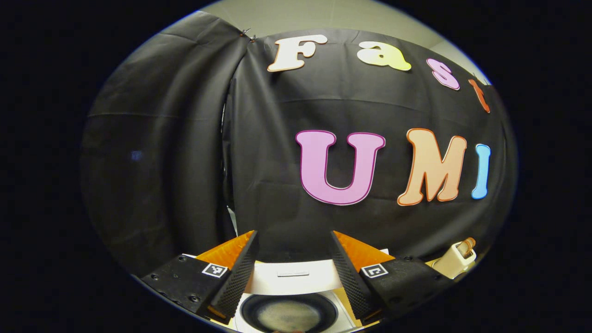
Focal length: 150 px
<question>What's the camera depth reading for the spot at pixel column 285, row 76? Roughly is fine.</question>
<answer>approximately 52 centimetres</answer>
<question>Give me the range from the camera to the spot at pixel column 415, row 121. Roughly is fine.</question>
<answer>approximately 37 centimetres</answer>
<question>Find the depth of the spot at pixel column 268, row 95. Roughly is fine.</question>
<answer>approximately 55 centimetres</answer>
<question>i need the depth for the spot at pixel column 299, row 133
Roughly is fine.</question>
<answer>approximately 54 centimetres</answer>
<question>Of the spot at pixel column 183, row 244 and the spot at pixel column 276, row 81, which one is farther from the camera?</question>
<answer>the spot at pixel column 276, row 81</answer>
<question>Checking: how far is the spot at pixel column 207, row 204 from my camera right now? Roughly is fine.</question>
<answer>approximately 47 centimetres</answer>
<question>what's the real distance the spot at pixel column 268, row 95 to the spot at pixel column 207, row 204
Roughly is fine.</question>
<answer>approximately 55 centimetres</answer>
